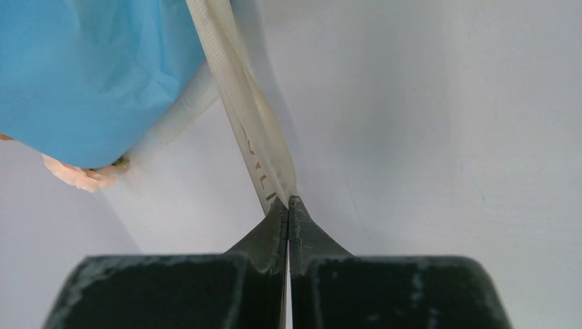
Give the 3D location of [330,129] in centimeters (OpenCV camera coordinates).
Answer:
(1.9, -1.8, 14.4)

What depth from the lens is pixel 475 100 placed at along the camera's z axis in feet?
0.33

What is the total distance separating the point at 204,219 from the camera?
11.14 inches

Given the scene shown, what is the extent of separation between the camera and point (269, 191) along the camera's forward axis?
0.13 meters

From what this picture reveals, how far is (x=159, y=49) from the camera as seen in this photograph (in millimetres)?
155

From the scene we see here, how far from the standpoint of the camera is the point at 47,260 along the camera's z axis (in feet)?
1.39

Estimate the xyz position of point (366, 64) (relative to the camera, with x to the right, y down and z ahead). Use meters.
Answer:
(0.029, -0.041, 0.117)

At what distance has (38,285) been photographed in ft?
1.36

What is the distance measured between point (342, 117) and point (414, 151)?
0.114ft

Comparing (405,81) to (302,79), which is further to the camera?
(302,79)

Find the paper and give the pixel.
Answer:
(82, 76)

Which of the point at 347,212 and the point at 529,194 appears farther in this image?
the point at 347,212

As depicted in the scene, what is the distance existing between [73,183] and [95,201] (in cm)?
22.0

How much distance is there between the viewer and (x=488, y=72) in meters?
0.10

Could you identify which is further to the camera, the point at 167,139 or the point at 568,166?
the point at 167,139

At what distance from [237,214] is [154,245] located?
10.08 inches

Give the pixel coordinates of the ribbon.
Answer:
(251,130)

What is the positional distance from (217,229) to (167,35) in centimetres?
18.3

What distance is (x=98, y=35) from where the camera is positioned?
0.15 m
